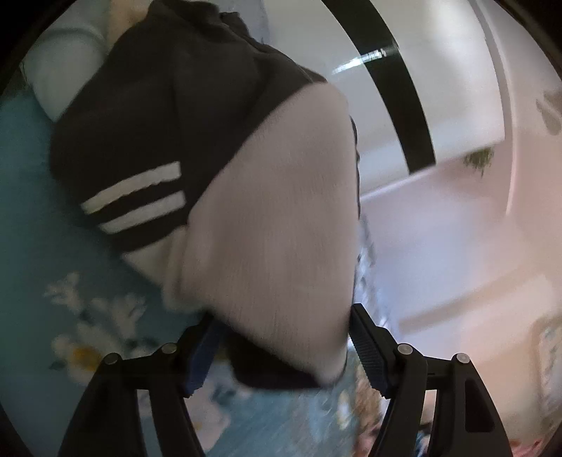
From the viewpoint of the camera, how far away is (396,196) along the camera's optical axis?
112.59 inches

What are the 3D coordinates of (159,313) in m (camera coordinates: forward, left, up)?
(0.142, 0.095, -0.051)

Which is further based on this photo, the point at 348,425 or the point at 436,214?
the point at 436,214

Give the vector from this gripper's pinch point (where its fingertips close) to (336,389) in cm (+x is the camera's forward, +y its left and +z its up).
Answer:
(19.6, -9.6, -22.5)

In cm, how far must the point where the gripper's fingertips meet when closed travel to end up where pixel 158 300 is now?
9.8

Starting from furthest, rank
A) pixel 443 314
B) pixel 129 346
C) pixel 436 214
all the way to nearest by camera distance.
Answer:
pixel 436 214, pixel 443 314, pixel 129 346

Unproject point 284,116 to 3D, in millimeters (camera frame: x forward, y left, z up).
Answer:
(109, -1, 75)

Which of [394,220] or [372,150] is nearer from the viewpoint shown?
[372,150]

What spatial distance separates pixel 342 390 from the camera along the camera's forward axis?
1.126 feet

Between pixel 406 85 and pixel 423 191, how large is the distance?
6.631 ft

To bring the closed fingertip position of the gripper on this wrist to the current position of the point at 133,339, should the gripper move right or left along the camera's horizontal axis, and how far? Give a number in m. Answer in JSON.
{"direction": "left", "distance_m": 0.105}

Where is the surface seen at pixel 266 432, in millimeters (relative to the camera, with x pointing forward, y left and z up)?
(167, 18, -197)

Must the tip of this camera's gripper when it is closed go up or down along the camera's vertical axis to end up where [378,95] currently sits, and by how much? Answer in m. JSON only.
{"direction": "up", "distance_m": 1.027}

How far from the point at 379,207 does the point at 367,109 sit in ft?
6.546

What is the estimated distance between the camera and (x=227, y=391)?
160mm

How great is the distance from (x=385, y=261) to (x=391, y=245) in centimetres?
23.3

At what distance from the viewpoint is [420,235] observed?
2.297 meters

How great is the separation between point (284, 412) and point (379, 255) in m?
2.618

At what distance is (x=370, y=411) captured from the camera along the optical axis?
1.417 feet

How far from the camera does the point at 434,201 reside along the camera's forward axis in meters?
2.375

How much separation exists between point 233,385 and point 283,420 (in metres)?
0.092

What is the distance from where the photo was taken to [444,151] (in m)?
1.278

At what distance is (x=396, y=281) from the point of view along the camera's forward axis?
220.3cm

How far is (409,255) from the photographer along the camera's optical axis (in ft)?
7.449

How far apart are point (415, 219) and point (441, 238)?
48.1 cm

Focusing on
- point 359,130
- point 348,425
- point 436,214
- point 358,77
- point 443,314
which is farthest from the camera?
point 436,214
